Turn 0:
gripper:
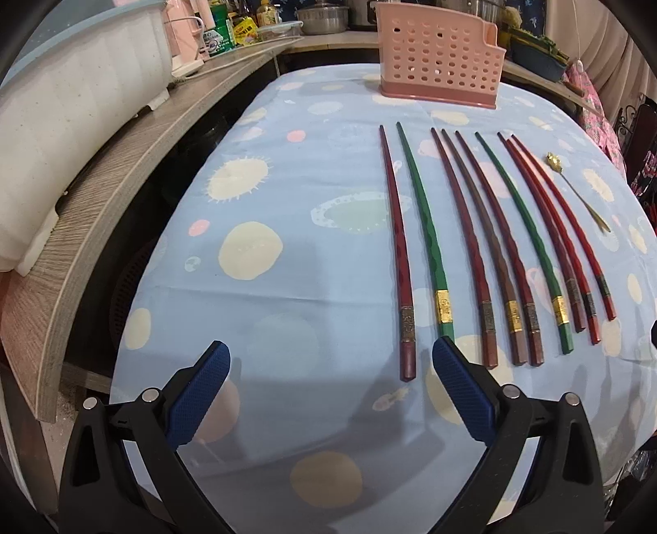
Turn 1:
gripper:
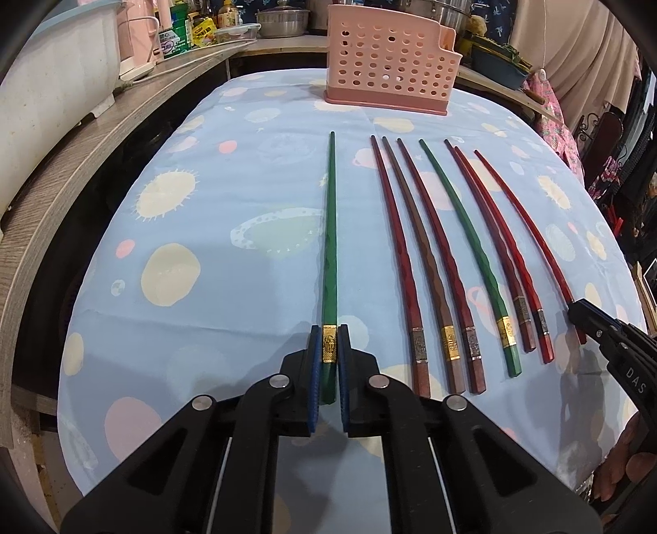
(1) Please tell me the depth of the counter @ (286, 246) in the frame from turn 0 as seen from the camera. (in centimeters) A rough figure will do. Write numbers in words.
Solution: Seventeen centimetres
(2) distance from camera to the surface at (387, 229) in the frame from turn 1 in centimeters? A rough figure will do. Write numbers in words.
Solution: Seventeen centimetres
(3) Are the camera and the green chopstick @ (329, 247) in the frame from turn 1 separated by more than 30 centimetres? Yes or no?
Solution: No
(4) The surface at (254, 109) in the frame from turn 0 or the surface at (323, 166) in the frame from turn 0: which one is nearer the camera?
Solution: The surface at (323, 166) in the frame from turn 0
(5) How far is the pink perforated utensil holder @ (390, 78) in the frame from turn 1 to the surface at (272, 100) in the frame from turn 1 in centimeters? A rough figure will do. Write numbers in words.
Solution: Sixteen centimetres
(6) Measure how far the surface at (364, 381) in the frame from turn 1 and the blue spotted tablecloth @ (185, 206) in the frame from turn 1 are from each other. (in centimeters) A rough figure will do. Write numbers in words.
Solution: Eighteen centimetres
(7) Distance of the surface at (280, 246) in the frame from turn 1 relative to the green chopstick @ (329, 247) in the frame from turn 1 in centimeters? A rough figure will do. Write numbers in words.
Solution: Three centimetres
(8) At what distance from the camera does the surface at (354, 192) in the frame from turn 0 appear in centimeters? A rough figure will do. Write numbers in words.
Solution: Nineteen centimetres
